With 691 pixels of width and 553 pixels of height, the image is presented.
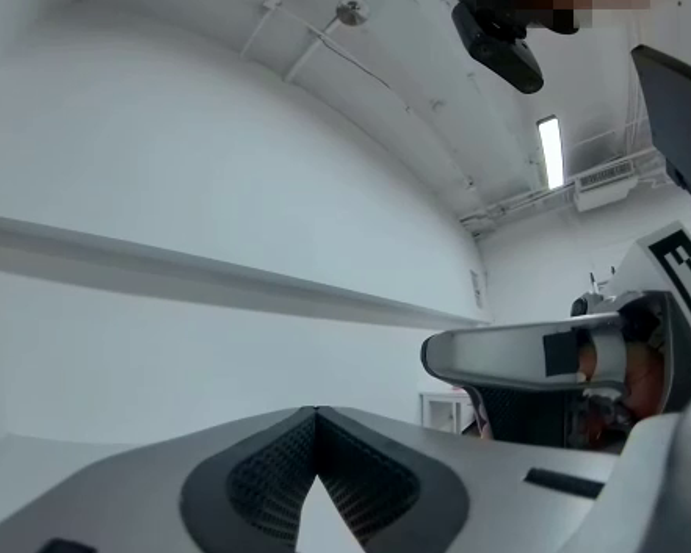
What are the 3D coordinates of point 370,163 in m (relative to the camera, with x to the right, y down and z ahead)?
(0.240, -1.017, 2.052)

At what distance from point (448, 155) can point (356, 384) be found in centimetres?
246.3

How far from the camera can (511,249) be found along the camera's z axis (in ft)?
12.34

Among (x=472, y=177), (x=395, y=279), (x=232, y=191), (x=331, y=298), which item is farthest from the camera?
(x=472, y=177)

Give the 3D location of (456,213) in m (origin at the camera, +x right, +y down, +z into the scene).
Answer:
(1.741, -0.983, 3.555)

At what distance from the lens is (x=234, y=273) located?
3.410 feet

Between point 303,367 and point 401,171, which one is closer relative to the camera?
point 303,367

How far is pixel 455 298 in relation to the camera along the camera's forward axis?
104.45 inches

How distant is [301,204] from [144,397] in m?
1.22

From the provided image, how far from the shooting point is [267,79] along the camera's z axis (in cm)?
140.8

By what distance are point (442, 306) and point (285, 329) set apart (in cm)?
171.9

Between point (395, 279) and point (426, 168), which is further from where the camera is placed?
point (426, 168)

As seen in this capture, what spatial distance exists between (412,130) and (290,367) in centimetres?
241.2

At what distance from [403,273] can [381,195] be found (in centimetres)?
70.1

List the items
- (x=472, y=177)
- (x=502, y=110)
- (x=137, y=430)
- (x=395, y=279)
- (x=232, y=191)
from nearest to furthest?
(x=137, y=430)
(x=232, y=191)
(x=395, y=279)
(x=502, y=110)
(x=472, y=177)

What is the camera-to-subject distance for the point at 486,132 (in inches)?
93.78

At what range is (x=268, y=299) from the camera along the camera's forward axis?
1186 mm

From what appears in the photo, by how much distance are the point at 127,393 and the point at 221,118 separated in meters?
1.41

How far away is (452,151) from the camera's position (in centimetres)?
266.4

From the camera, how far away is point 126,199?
0.66 metres

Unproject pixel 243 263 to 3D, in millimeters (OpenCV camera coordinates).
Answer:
(-439, -59, 964)

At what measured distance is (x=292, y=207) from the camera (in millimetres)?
1253

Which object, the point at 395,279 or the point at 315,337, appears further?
the point at 395,279
